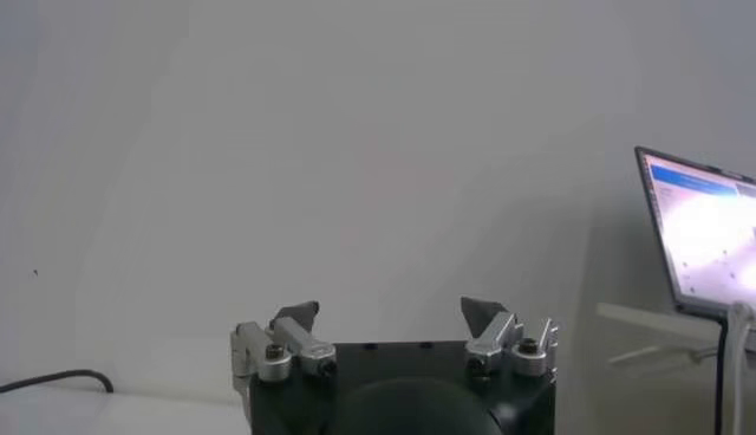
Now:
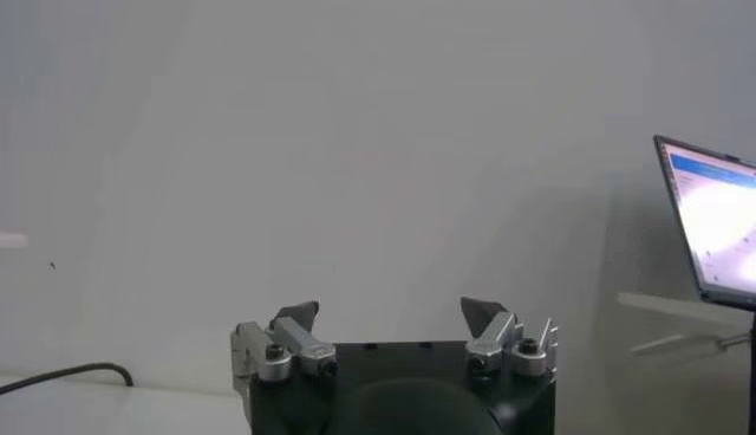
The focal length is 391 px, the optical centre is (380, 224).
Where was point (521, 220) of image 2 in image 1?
[502, 230]
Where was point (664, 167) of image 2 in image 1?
[644, 178]
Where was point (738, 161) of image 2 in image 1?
[720, 172]
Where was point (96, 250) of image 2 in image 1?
[79, 258]
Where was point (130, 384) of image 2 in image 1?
[110, 391]
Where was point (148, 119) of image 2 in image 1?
[133, 131]
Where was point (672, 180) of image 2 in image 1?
[652, 191]
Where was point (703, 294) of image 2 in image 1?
[678, 306]
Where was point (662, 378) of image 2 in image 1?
[644, 389]
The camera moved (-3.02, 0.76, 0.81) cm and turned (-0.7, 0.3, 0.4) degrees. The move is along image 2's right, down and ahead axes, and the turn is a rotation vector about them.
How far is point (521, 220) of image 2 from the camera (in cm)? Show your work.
Match in image 1: (502, 230)
Lens distortion: small
Without the rotation = (502, 230) rotated by (0.7, -0.3, -0.4) degrees = (500, 224)
Parallax in x = 500 - 521 = -21 px
Pixels from centre = 500 - 380 = 120 px
Depth = (focal length * move right - pixels from centre * move ahead) / parallax = (391 * (-3.02) - 120 * 0.81) / (-21) = (-1180.82 - 97.2) / (-21) = -1278.02 / (-21) = 60.9 cm
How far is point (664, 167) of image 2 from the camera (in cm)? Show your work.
Match in image 1: (644, 178)
Lens distortion: small
Without the rotation = (644, 178) rotated by (0.7, -0.3, -0.4) degrees = (641, 171)
Parallax in x = 641 - 664 = -23 px
Pixels from centre = 641 - 380 = 261 px
Depth = (focal length * move right - pixels from centre * move ahead) / parallax = (391 * (-3.02) - 261 * 0.81) / (-23) = (-1180.82 - 211.41) / (-23) = -1392.23 / (-23) = 60.5 cm
